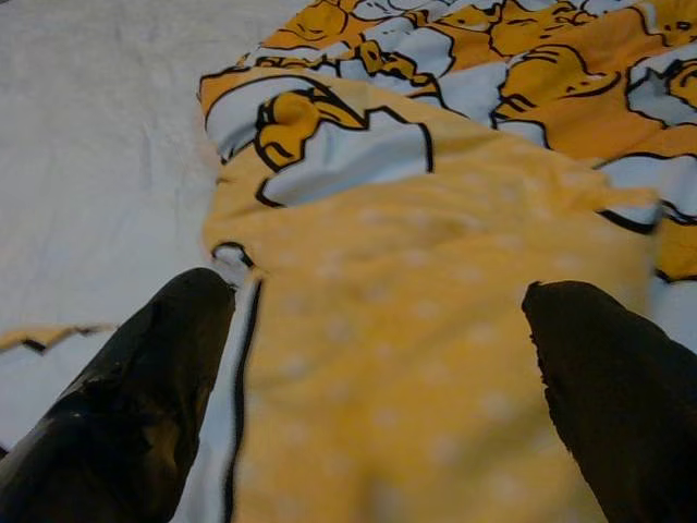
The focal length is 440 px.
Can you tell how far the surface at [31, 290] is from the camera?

It's roughly 13 inches from the lens.

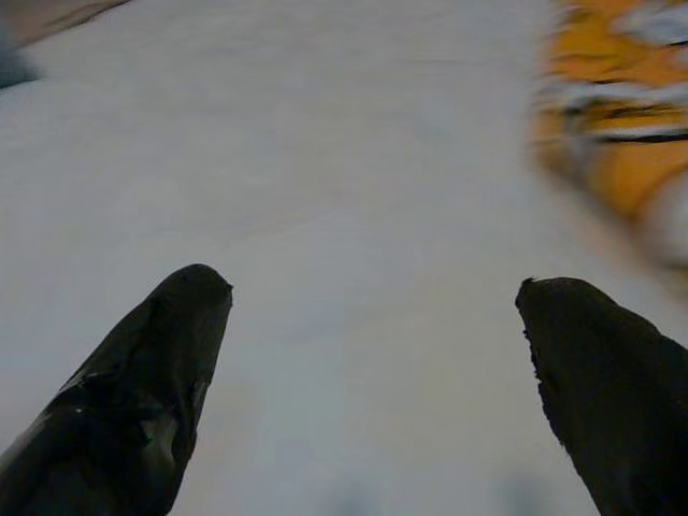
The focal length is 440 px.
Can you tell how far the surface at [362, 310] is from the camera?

It's roughly 11 inches from the lens.

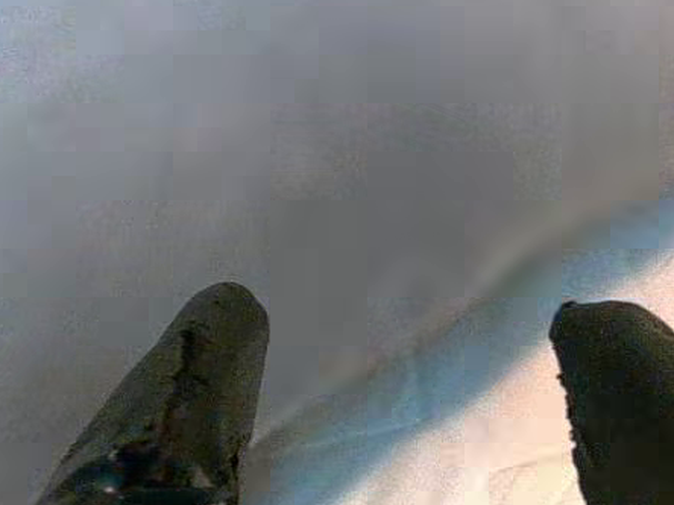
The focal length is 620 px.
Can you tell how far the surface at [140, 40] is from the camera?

It's roughly 7 inches from the lens.

